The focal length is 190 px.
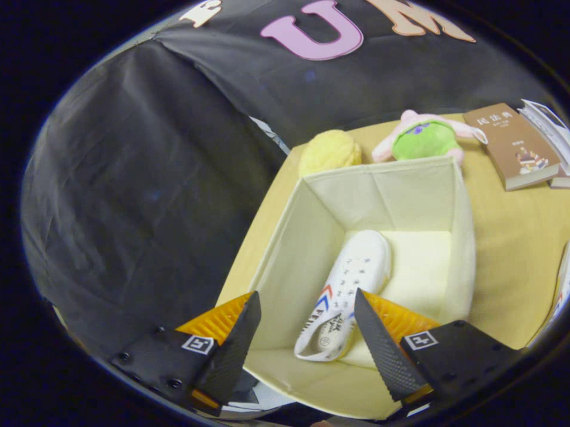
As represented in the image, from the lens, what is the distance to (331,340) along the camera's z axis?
0.180 m

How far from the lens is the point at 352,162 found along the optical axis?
388 mm

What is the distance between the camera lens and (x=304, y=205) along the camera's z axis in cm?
25.6

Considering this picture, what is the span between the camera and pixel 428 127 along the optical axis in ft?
0.773

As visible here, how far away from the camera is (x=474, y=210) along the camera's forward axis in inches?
8.07

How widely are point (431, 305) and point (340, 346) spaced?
135 millimetres

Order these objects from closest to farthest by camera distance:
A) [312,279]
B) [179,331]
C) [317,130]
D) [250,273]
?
[179,331], [312,279], [250,273], [317,130]

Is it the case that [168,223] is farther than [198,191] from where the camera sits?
No

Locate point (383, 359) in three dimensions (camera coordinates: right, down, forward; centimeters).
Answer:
(4.5, 8.4, 6.0)

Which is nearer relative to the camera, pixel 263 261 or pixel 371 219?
pixel 263 261

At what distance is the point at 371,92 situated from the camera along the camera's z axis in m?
0.496

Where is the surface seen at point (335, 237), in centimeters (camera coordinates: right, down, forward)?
(8.1, 4.5, 30.9)

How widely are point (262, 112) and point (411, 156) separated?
66.7 centimetres

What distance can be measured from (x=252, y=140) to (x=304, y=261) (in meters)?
0.699

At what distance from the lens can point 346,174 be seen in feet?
0.707

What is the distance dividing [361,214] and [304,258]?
11.3 centimetres

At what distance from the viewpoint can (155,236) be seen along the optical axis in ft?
1.676

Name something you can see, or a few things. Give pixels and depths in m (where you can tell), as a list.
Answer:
- brown book (513, 145)
- bench (513, 249)
- green-and-pink plush (424, 139): 0.244 m
- yellow plush (329, 152): 0.416 m
- storage box (314, 237): 0.271 m
- shoe (344, 293): 0.217 m
